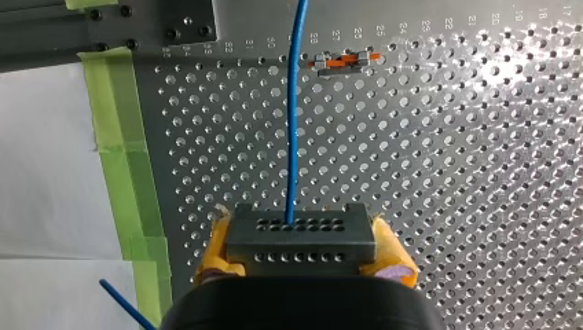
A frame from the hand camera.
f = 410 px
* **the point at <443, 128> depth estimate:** 0.392 metres
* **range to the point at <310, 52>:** 0.383 metres
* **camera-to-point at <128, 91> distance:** 0.405 metres
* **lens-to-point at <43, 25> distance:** 0.400 metres
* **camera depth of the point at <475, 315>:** 0.436 metres
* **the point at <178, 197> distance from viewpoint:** 0.427 metres
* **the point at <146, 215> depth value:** 0.435 metres
